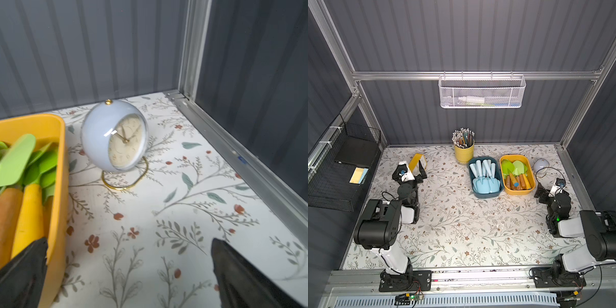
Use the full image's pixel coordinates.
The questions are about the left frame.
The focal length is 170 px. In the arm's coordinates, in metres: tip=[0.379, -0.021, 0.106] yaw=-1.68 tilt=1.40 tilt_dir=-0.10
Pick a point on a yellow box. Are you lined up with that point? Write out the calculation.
Yellow box: pixel (58, 186)
Where the gripper would land if it went straight down: (137, 304)
Error right in the picture ~ -0.073 m
Error up in the picture ~ 0.067 m
Picture right, in the arm's axes = (cos(yaw), sin(yaw)) = (cos(-1.68), sin(-1.68)) = (-0.109, -0.994)
Picture up, in the arm's axes = (-sin(yaw), cos(yaw)) = (0.994, -0.109)
Move = error right * picture right + error up * picture up = -0.073 * (-0.109, -0.994) + 0.067 * (0.994, -0.109) = (0.075, 0.065) m
New position = tip + move = (0.379, -0.021) + (0.075, 0.065) = (0.454, 0.044) m
Distance to move = sqrt(0.075**2 + 0.065**2) = 0.099 m
Lined up (within 0.02 m)? 0.099 >= 0.02, so no
